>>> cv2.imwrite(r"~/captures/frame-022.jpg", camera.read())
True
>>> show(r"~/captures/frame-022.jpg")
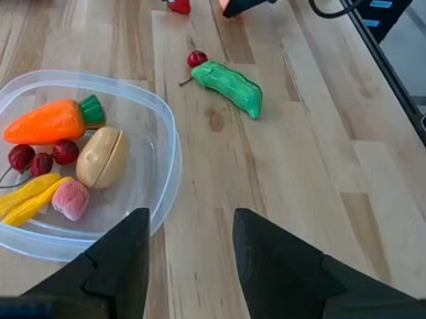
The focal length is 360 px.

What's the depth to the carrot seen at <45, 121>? about 30.2 centimetres
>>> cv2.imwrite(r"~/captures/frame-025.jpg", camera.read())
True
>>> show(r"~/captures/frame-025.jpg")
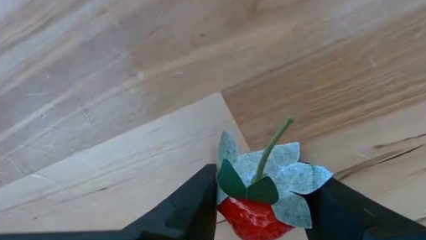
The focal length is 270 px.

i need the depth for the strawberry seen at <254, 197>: about 8.9 centimetres
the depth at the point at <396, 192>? about 10.7 centimetres
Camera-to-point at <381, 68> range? about 8.9 centimetres
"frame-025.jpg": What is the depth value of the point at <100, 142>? about 11.7 centimetres
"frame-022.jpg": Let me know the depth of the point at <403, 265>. about 35.1 centimetres
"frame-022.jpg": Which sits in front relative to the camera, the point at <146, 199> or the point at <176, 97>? the point at <146, 199>
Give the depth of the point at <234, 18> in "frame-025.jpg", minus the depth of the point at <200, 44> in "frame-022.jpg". -39.5 centimetres
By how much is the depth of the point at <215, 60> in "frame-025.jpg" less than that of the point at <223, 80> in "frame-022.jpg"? 32.2 centimetres
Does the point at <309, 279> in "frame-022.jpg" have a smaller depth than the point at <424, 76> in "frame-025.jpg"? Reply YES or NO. YES
